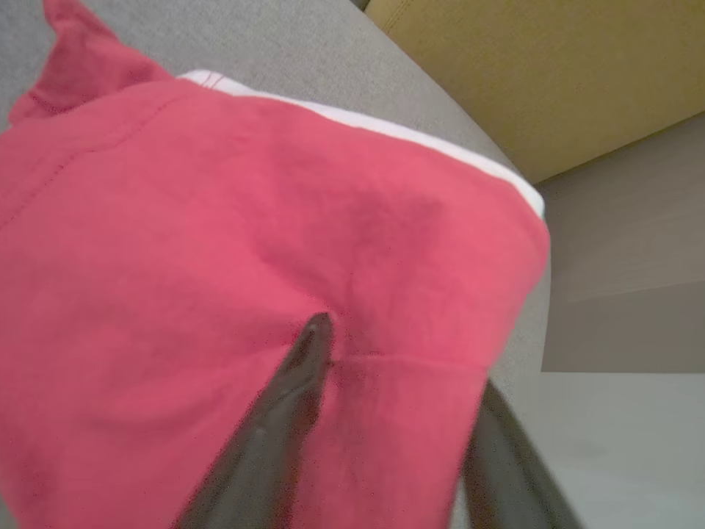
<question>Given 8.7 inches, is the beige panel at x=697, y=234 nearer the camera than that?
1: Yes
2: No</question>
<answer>2</answer>
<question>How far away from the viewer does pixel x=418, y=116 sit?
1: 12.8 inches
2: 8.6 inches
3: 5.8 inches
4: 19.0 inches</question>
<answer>1</answer>
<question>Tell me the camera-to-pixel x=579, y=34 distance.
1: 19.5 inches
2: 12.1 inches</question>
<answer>2</answer>
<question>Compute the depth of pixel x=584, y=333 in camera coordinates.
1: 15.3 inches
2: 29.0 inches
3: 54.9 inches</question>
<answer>1</answer>
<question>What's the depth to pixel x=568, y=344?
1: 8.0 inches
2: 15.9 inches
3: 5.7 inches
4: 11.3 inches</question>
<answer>2</answer>
